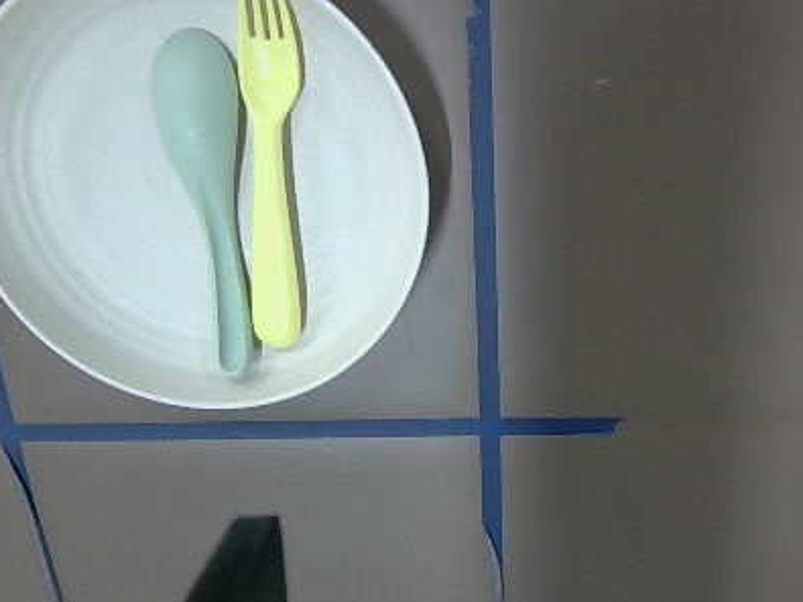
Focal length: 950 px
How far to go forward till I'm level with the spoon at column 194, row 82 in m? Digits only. 0.245
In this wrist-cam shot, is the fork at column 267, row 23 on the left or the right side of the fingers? left
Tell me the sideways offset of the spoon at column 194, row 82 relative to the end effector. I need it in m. left 0.140
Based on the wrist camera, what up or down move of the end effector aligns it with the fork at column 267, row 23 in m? up 0.102
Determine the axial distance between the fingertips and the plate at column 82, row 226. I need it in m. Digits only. 0.264
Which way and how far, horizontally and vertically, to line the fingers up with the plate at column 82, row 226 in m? left 0.201, up 0.018
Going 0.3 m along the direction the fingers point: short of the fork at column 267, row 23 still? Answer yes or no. no
